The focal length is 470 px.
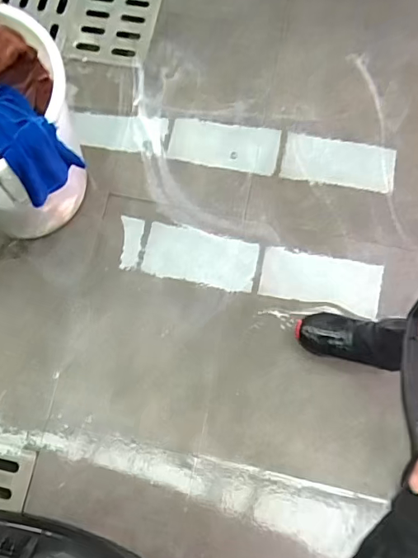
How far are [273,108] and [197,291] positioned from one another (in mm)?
656

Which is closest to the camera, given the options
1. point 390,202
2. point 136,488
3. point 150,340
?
point 136,488

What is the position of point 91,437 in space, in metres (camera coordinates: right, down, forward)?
(-0.286, 0.385, 1.114)

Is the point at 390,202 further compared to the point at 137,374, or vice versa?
the point at 390,202

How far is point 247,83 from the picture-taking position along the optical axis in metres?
1.43

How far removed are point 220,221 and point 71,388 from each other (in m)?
0.60

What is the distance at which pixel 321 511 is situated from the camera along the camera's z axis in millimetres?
1113

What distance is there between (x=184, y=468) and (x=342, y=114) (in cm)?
111.6

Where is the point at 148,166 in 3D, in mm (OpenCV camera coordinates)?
(-176, -323, 1348)

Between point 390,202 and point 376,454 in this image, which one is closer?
point 376,454

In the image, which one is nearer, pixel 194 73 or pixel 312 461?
pixel 312 461

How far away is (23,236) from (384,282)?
958 millimetres

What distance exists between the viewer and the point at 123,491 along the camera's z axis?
42.93 inches

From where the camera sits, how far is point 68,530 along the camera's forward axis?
100.8 cm

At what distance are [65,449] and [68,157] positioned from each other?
68.5cm

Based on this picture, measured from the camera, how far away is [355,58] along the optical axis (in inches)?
59.78

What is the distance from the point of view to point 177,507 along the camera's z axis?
3.590 feet

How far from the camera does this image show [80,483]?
108.4 cm

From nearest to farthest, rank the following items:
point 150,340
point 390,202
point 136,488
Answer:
point 136,488
point 150,340
point 390,202

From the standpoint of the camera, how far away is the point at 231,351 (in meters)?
1.20

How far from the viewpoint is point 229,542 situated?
1.08m

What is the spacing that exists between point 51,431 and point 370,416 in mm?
773

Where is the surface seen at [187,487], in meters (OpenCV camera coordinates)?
(-0.053, 0.498, 1.112)
